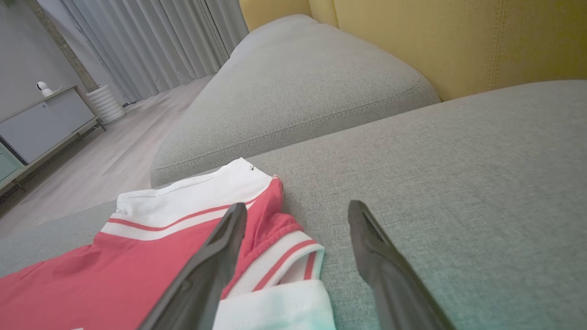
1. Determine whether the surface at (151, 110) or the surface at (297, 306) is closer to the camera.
the surface at (297, 306)
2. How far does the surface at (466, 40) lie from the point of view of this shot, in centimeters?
39 cm
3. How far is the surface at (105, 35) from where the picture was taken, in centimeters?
319 cm
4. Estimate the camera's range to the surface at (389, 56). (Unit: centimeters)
55 cm
